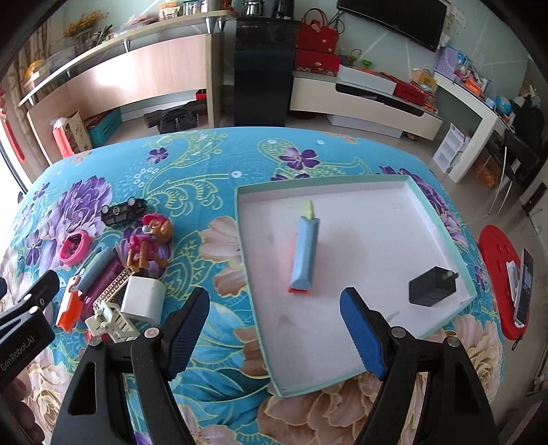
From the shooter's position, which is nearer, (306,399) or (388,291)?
(306,399)

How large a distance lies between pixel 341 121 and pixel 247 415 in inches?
61.94

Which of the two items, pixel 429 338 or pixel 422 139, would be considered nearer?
pixel 429 338

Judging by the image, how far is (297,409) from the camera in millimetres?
144

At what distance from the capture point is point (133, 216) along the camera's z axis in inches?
9.39

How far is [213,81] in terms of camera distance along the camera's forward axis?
2.472 ft

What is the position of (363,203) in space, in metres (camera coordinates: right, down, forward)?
(0.133, -0.047, 0.288)

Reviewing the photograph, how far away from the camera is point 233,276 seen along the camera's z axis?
0.219m

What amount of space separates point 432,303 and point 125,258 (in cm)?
38.6

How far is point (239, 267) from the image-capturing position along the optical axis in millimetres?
226

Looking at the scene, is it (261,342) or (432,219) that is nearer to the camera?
(261,342)

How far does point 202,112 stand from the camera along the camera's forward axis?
109.0cm

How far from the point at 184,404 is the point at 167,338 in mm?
143

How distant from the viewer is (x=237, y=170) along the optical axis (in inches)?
11.95

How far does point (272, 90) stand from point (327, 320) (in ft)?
3.986

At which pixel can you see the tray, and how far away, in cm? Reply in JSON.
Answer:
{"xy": [394, 234], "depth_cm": 26.2}

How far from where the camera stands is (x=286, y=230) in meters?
0.253

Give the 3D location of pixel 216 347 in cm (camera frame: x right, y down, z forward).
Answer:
(-5.3, 10.7, 17.4)
